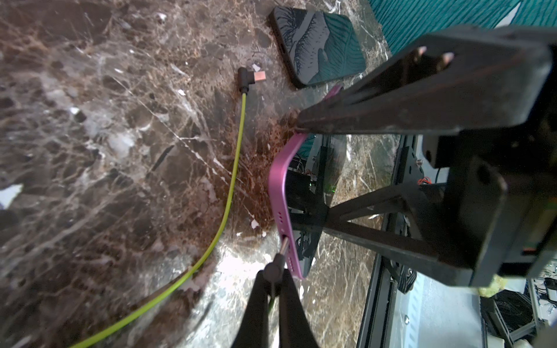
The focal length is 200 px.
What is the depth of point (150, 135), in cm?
10.6
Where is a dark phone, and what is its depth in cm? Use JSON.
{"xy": [320, 48], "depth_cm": 21.0}
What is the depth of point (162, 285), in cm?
9.9
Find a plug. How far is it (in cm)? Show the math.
Pixel: (248, 77)
Edges: (238, 80), (264, 80)
Apparent size = 264 - 238 = 26 px
Actual size ~ 1.9 cm
Distance from the camera = focal length * actual size / apparent size = 200 * 1.9 / 26 = 14.6 cm
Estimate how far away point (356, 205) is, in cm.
14.7
